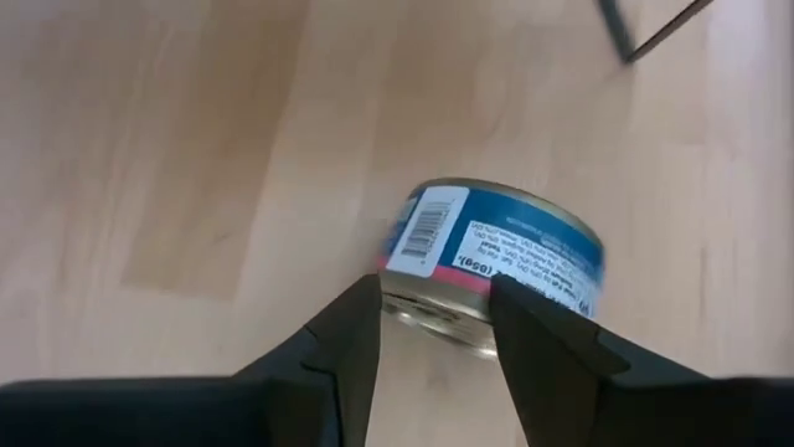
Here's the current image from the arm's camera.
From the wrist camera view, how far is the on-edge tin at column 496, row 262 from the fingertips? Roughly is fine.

Around 2 cm to the on-edge tin at column 496, row 262.

